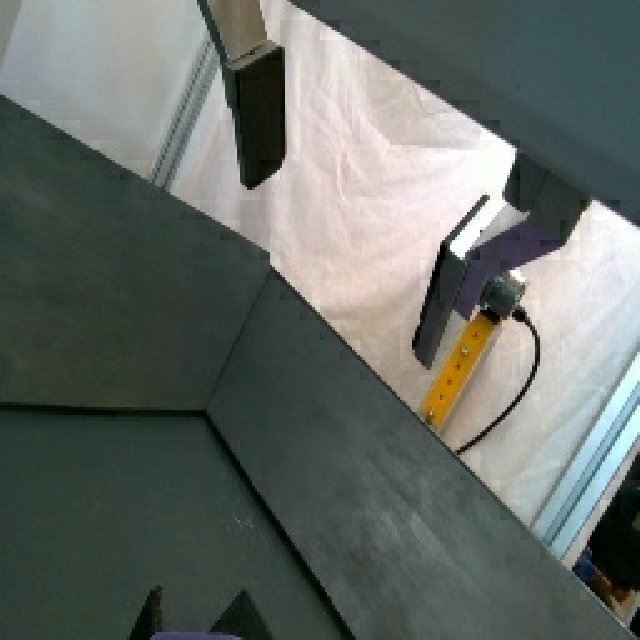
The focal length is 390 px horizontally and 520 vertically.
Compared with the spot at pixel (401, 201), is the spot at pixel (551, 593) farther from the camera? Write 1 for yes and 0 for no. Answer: 0
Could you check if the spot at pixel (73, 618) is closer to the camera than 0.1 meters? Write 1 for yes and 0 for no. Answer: 0
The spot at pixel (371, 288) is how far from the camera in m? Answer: 0.646 meters.
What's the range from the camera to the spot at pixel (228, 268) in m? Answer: 0.566 meters.
